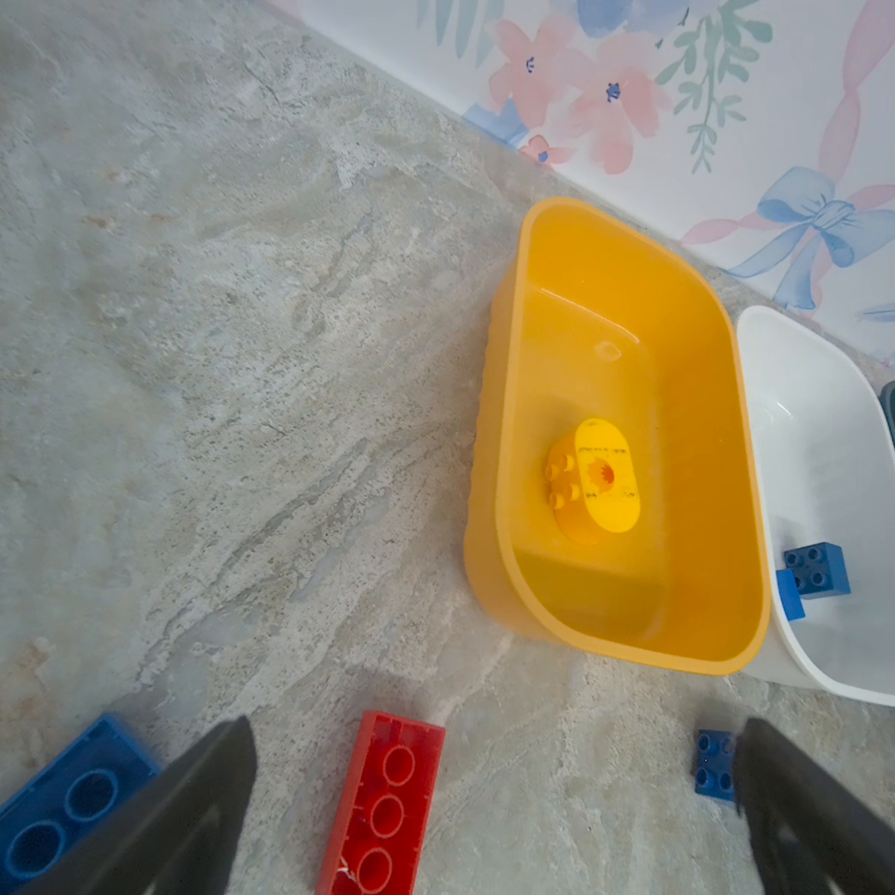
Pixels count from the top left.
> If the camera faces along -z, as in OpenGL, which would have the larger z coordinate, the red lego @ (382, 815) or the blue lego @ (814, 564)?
the red lego
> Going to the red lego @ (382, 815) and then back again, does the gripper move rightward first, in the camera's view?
no
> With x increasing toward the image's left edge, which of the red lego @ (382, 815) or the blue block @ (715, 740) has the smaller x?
the blue block
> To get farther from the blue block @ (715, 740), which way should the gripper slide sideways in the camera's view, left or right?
left
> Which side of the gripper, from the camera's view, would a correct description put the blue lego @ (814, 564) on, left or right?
right
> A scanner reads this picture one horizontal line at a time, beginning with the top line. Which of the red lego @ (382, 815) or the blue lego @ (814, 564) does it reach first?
the blue lego
